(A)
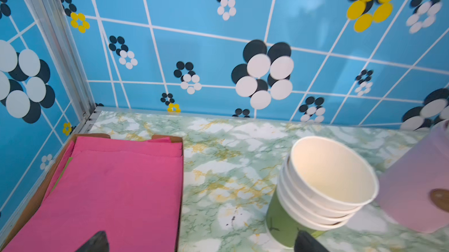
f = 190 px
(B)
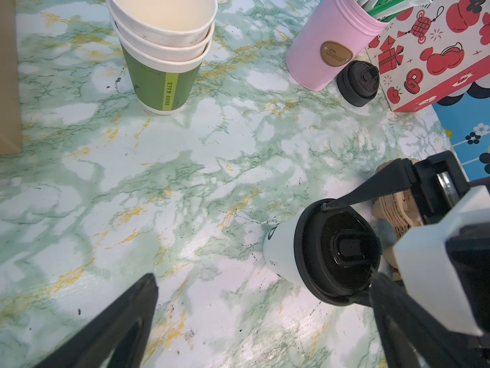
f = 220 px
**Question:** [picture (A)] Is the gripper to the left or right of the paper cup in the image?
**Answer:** left

